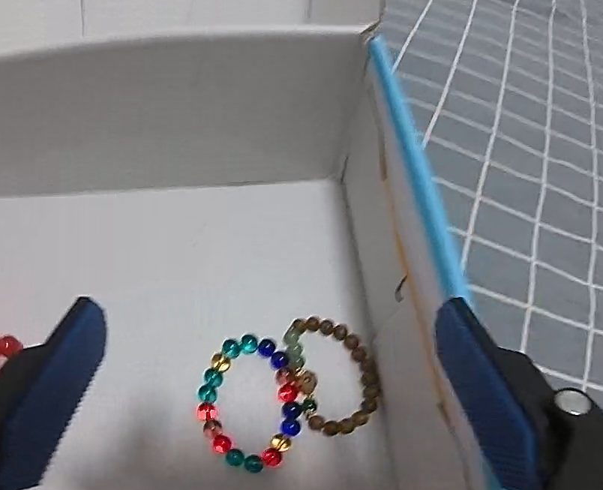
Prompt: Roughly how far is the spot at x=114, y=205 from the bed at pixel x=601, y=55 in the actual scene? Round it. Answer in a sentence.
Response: I'd say 0.55 meters.

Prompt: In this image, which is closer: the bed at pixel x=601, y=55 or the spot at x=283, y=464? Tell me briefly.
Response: The spot at x=283, y=464, it seems.

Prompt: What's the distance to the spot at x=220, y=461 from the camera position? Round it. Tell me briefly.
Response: Estimated at 0.22 meters.

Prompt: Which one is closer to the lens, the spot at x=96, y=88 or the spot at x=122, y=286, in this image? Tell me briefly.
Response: The spot at x=96, y=88, it seems.

